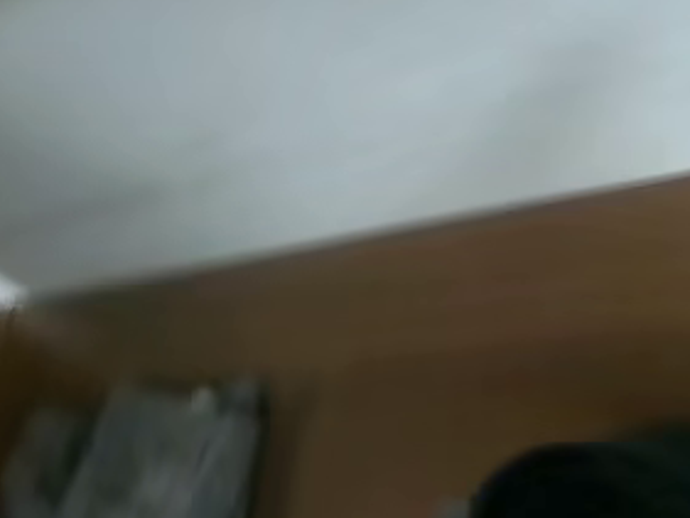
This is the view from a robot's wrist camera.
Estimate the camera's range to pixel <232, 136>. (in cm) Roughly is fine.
77 centimetres.
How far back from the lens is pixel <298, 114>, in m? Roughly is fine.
0.71 metres.
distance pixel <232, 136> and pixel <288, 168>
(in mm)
59 millimetres.
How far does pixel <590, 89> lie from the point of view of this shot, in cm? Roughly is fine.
59 centimetres.
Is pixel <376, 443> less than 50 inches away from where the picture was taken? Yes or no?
Yes.
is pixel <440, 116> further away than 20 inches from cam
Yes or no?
Yes.
